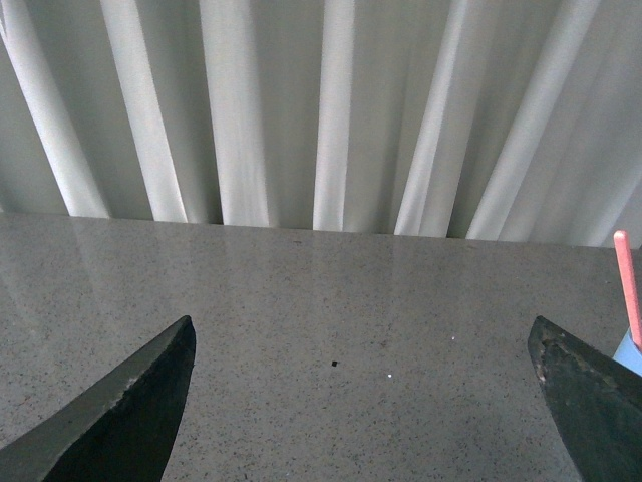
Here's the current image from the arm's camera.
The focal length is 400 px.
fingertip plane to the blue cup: 15 cm
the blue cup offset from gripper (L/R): right by 24 cm
